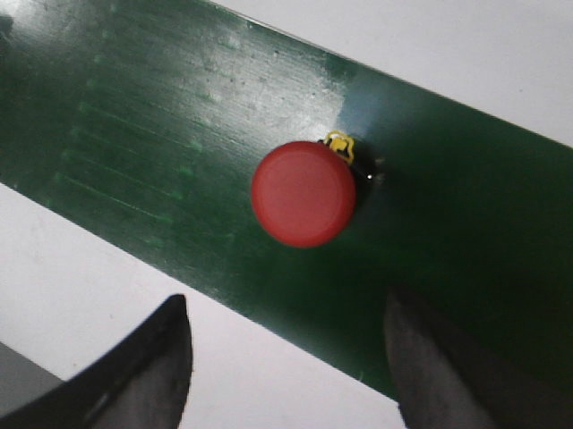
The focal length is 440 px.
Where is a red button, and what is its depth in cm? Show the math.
Position in the image: (303, 192)
Edge pixels: (252, 194), (354, 194)
Size in pixels = 354 − 252 = 102 px
Real size ≈ 3.7 cm
Depth = focal length × real size / size in pixels = 440 × 3.7 / 102 = 16.0 cm
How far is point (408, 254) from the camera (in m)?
0.222
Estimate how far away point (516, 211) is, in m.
0.208
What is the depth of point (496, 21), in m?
0.263
